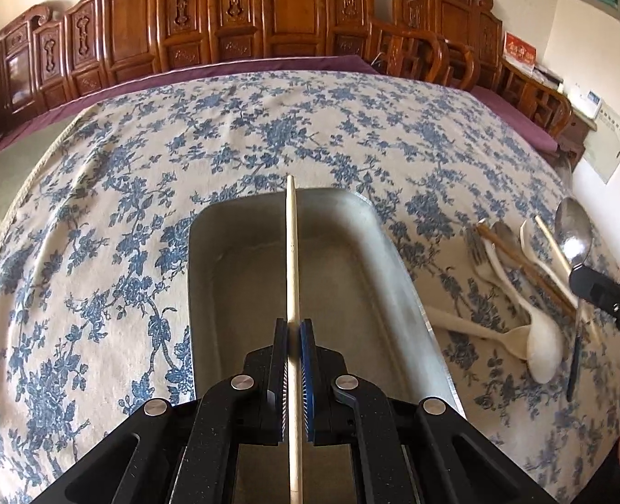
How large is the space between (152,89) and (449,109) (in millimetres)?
626

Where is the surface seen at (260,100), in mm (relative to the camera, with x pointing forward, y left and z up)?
(407, 77, 249)

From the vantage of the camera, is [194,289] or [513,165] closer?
[194,289]

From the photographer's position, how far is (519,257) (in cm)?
23.8

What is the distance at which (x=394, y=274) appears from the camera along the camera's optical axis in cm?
16.6

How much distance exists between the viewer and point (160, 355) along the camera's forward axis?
16.4 centimetres

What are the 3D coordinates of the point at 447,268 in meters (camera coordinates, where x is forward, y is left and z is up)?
(0.230, -0.123, -0.014)

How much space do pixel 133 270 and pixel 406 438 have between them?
8.89 inches

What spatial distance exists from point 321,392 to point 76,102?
55.55 inches

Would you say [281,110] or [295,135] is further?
[281,110]

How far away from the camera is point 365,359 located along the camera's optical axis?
0.176 meters

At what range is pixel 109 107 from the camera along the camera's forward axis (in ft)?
1.348

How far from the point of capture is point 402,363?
0.170 m

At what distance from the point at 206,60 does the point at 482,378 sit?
51.05 inches

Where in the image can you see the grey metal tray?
(405, 267)

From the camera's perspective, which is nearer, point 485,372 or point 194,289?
point 194,289

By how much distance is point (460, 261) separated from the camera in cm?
23.6

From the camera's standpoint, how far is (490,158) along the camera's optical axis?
1.221 ft
